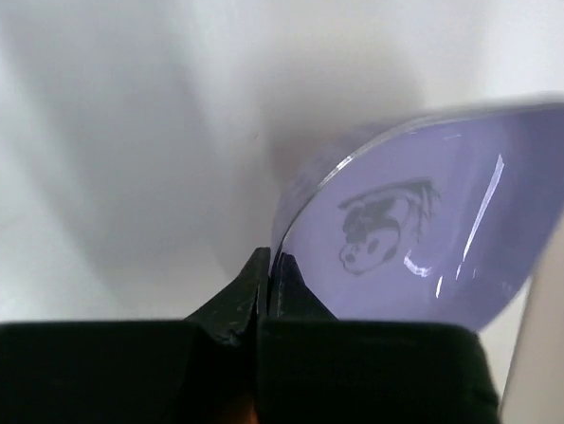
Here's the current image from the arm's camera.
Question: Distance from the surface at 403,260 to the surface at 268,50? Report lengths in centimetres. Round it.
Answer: approx. 13 centimetres

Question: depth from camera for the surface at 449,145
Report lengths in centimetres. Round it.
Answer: approx. 18 centimetres

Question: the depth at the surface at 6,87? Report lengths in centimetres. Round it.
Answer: approx. 15 centimetres

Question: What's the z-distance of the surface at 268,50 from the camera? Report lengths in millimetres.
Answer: approx. 197 millimetres

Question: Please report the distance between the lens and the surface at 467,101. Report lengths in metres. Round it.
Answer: approx. 0.28 metres

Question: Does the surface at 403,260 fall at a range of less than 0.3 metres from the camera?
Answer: yes

